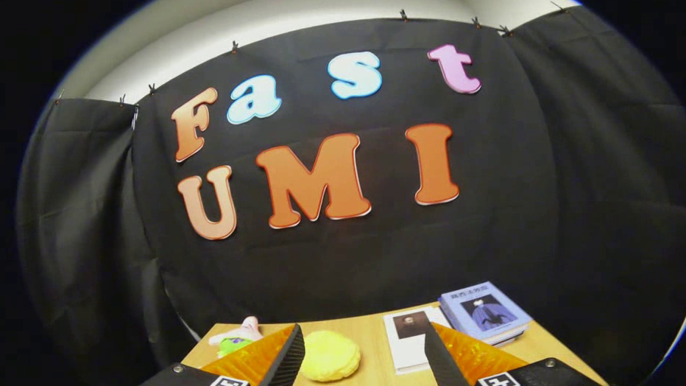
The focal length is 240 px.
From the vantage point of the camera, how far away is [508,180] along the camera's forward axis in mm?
726

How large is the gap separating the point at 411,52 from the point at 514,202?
29.62 inches

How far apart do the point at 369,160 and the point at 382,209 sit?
0.607 feet

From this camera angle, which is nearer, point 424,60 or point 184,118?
point 424,60

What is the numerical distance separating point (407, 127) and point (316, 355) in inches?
31.07

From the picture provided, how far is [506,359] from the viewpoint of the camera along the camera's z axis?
0.214ft

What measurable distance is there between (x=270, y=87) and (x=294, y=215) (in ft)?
1.821

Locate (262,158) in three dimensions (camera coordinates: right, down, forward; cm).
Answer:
(-27.8, -14.2, 80.0)

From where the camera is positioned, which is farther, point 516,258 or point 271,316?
point 271,316

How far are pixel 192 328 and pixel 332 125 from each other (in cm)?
127.9

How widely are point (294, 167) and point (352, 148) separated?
7.96 inches

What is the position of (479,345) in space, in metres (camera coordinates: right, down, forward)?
(0.070, 0.087, 0.084)

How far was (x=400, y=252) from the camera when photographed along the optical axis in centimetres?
76.5

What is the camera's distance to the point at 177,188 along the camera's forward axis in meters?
0.862

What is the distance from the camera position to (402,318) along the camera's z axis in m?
0.583

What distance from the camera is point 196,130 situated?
2.770 ft

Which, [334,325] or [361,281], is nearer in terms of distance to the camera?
[334,325]

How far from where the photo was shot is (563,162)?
0.656m

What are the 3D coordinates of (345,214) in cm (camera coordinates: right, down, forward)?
(0.8, 8.0, 77.8)

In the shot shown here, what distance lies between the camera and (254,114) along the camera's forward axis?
80.7 centimetres

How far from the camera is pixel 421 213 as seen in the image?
2.484 feet
